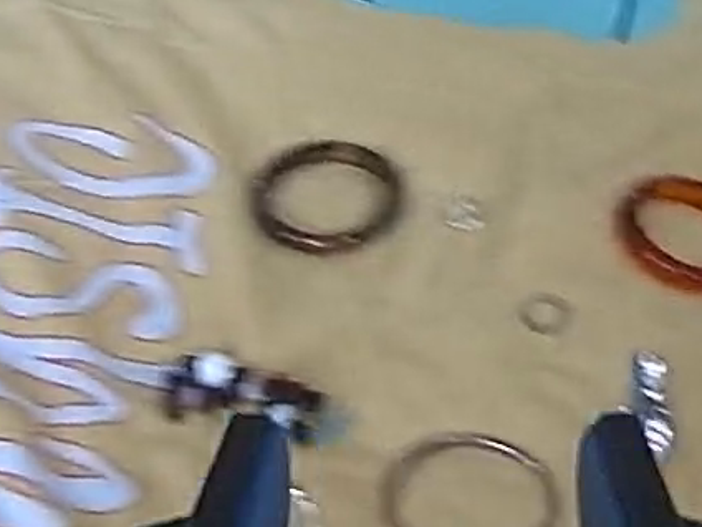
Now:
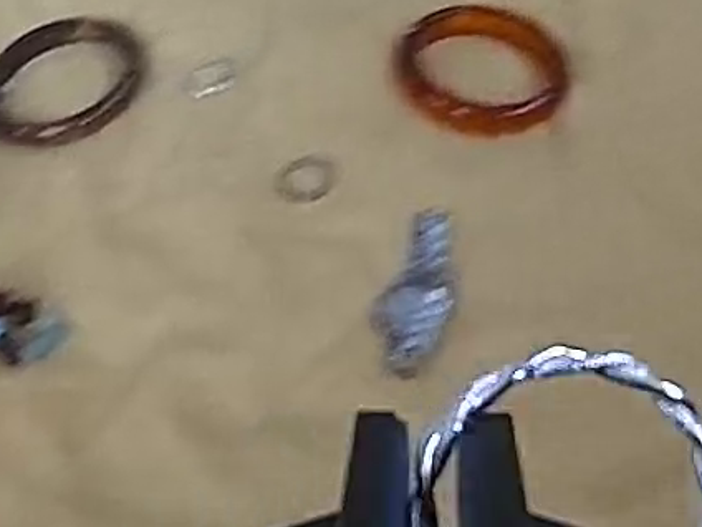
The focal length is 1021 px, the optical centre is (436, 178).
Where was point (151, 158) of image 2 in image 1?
[413, 280]
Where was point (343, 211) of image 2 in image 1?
[577, 346]
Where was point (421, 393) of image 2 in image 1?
hidden
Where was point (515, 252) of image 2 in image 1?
out of view
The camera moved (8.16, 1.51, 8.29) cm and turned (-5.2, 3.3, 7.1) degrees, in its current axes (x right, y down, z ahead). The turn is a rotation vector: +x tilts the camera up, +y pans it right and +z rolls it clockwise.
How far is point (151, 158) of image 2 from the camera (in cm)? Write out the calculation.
Match in image 1: (413, 280)
Lens distortion: too large to triangulate
Depth by eye ~ 40.5 cm
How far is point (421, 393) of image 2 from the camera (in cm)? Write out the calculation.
Match in image 1: hidden, so can't triangulate
Depth by eye ~ 33.9 cm
